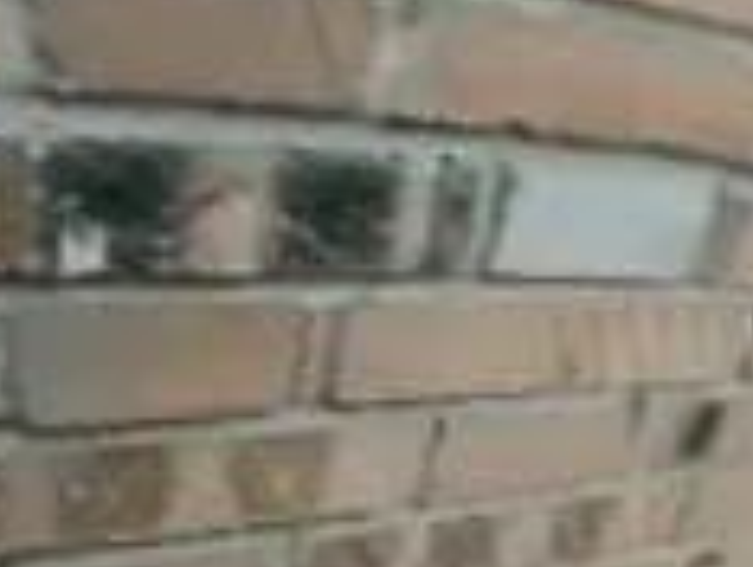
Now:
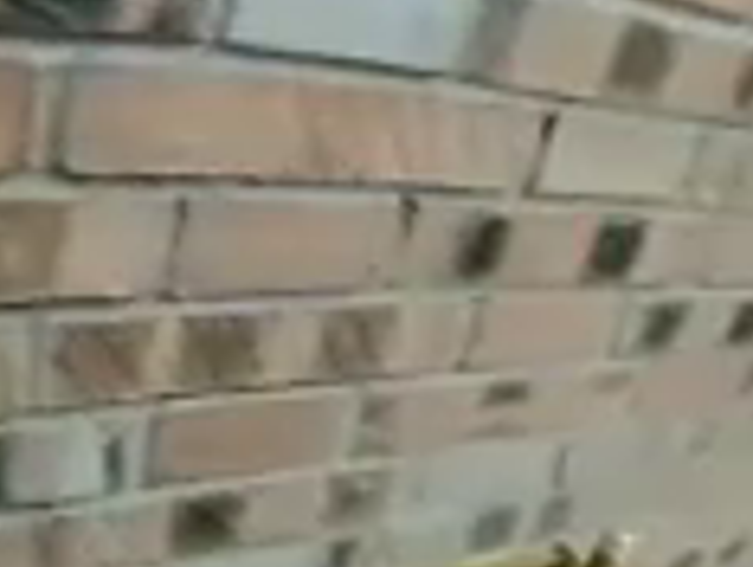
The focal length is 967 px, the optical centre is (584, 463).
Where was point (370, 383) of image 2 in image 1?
[590, 563]
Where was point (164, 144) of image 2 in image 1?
[425, 371]
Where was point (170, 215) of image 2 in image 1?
[427, 434]
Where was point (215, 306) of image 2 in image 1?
[460, 509]
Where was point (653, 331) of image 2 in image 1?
out of view
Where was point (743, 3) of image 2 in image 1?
out of view
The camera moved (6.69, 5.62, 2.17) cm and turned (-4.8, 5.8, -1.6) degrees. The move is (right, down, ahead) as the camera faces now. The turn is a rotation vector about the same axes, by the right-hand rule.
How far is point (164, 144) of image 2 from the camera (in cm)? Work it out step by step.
In image 1: (425, 371)
Lens distortion: too large to triangulate
Estimated depth ≈ 37.3 cm
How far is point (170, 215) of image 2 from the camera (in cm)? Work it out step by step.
In image 1: (427, 434)
Lens distortion: too large to triangulate
Estimated depth ≈ 39.8 cm
